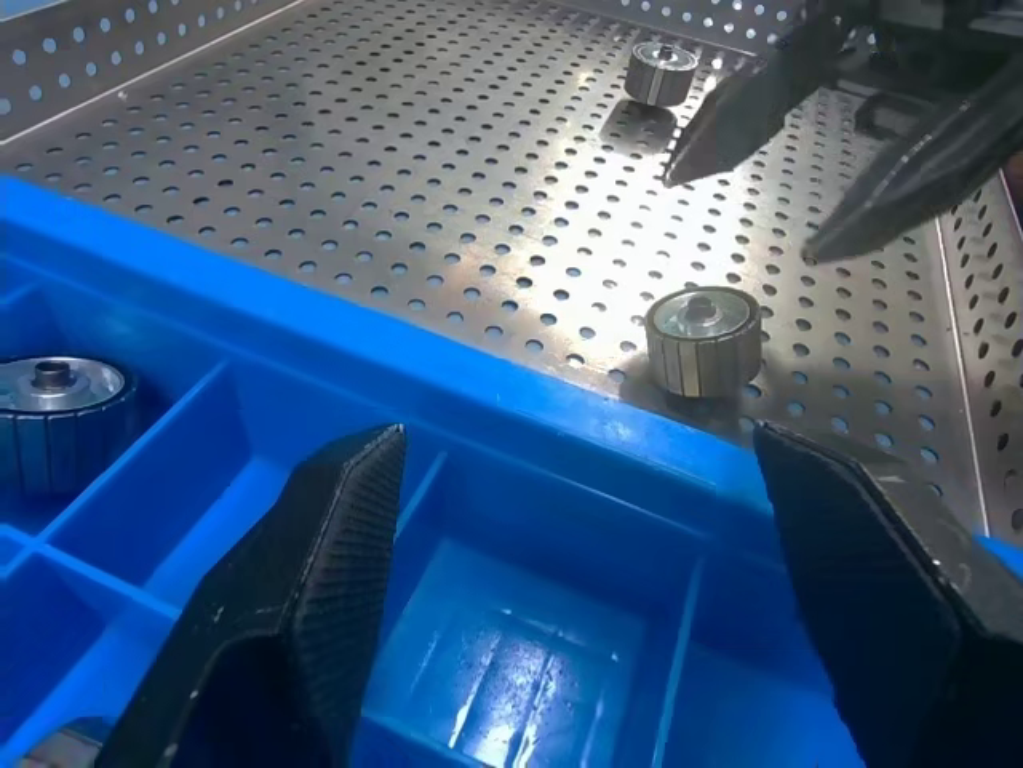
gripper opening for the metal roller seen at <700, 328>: 36 millimeters
